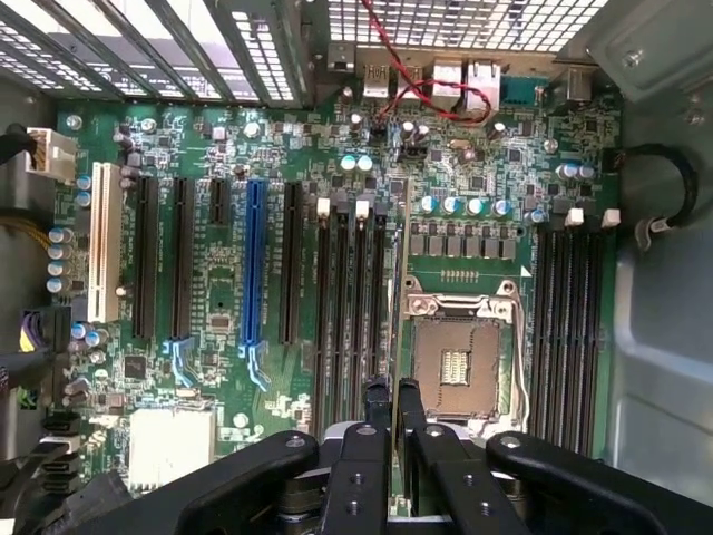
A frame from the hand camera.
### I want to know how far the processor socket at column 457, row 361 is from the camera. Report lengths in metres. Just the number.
0.247

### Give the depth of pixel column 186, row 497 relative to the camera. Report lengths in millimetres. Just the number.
79

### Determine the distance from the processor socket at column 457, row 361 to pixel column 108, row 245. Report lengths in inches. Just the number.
7.9

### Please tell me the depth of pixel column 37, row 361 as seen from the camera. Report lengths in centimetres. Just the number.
18.8

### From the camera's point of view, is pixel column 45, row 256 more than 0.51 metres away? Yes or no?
No.

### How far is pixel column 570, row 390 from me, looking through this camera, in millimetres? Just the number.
246

